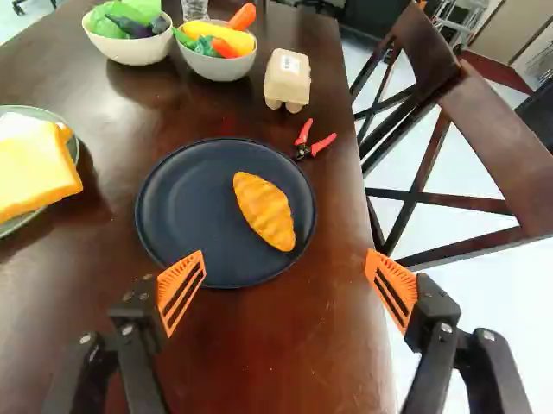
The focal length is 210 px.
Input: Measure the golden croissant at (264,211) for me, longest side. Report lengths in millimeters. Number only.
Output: 120
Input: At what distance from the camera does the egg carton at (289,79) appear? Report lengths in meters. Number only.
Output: 0.408
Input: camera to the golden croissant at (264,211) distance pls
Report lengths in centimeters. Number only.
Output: 28.0
